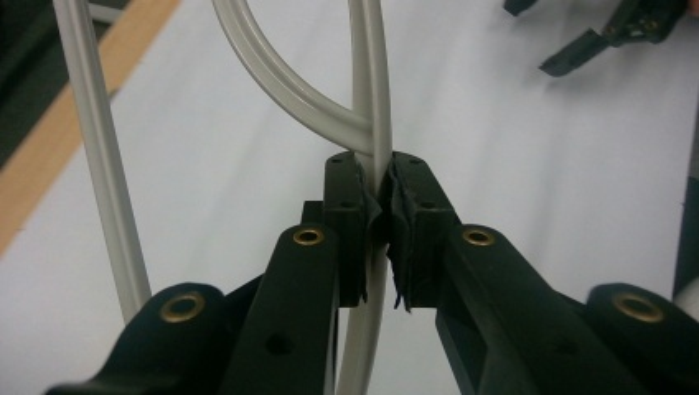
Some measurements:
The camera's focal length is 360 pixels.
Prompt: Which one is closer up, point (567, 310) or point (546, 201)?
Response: point (567, 310)

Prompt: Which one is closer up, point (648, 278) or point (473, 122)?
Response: point (648, 278)

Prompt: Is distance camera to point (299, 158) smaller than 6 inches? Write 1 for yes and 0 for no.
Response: 0

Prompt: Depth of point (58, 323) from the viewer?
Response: 10.9 inches

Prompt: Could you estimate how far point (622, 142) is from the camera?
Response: 10.3 inches

